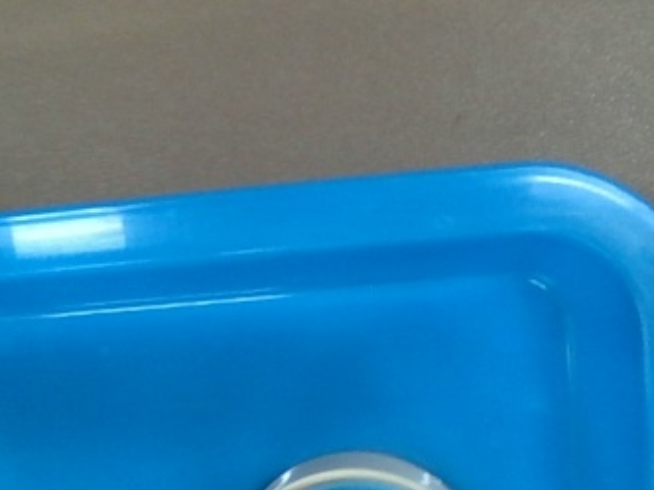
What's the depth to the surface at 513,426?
approx. 17.8 centimeters
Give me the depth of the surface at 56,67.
approx. 19.5 centimeters
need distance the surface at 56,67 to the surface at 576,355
approx. 14.4 centimeters
